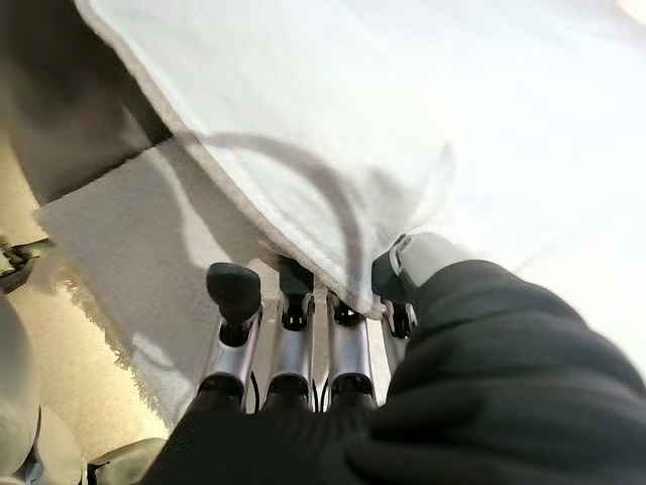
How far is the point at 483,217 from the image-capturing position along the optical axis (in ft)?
0.597

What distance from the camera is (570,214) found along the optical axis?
190 millimetres

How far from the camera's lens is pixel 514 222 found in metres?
0.184

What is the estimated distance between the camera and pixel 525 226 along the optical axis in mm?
184

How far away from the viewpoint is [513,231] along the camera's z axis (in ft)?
0.599

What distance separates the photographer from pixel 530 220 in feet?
0.609

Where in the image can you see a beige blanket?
[131,254]

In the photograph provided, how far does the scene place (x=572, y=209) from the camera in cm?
19.1

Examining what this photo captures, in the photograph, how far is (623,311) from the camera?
191mm
